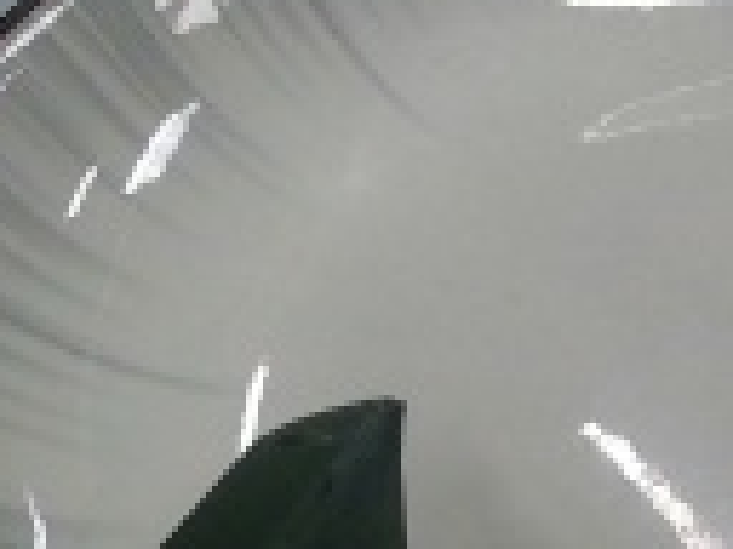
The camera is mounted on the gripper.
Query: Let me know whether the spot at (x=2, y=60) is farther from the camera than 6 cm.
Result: yep
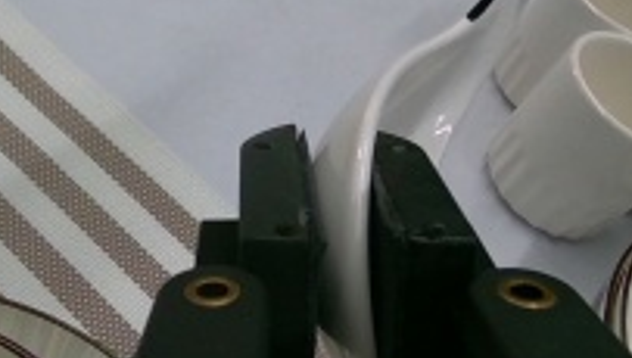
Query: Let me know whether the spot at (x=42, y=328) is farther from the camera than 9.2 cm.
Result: yep
